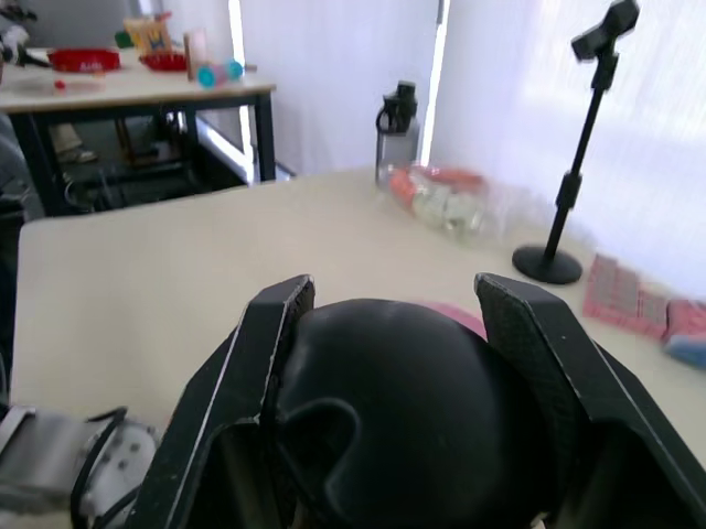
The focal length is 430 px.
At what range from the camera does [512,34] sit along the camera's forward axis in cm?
83.4

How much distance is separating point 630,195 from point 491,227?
0.761ft

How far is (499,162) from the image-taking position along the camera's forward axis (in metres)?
0.921

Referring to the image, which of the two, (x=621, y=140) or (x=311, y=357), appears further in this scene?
(x=621, y=140)

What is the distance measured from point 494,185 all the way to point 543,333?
0.797 metres

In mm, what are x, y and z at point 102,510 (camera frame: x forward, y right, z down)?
(268, -159, 158)

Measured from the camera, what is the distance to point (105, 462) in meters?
0.287

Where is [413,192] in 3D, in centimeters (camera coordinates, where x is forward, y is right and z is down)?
(79.2, 11.0, -12.7)

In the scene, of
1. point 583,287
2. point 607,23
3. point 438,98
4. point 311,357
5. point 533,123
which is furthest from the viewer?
point 438,98

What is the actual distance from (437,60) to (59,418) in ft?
3.299

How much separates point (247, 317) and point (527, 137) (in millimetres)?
893

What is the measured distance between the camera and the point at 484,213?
2.381 feet

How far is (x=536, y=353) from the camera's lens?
6.7 centimetres

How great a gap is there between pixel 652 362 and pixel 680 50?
0.447m

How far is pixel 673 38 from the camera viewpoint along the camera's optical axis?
60.9cm

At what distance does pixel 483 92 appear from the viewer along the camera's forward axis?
0.916m

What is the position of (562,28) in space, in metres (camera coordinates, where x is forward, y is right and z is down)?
(0.750, 0.369, -0.413)

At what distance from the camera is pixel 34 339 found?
508mm

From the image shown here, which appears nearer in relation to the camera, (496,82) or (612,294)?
(612,294)

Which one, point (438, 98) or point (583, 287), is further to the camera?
point (438, 98)

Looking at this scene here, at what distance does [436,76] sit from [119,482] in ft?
3.306

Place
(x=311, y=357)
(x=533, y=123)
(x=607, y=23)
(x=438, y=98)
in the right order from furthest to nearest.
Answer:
(x=438, y=98) > (x=533, y=123) > (x=607, y=23) > (x=311, y=357)

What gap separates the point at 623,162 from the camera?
696mm
